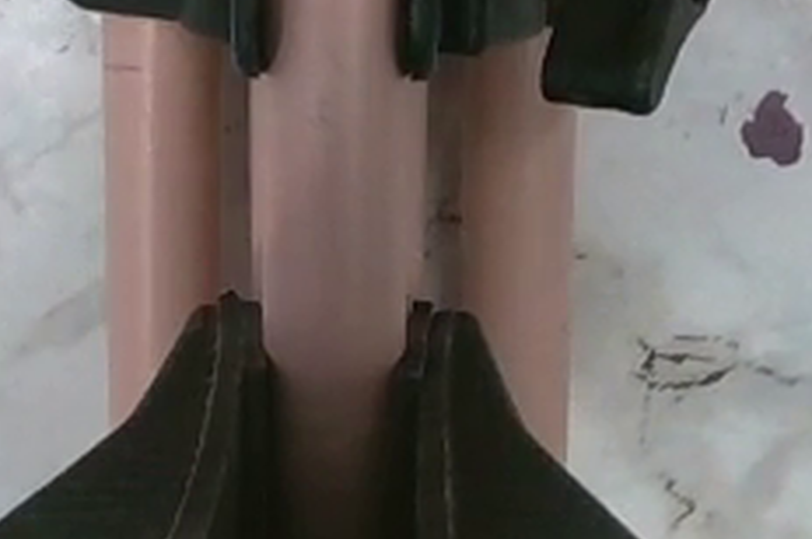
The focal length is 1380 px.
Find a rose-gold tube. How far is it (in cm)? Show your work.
Position in the image: (162, 68)
Opposite edges: (106, 218), (218, 218)
Apparent size = 218 - 106 = 112 px
Real size ≈ 1.4 cm
Distance from the camera = focal length × real size / apparent size = 1380 × 1.4 / 112 = 17.2 cm
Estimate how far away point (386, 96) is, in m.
0.116
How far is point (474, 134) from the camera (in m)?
0.160
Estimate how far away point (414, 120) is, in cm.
11.9
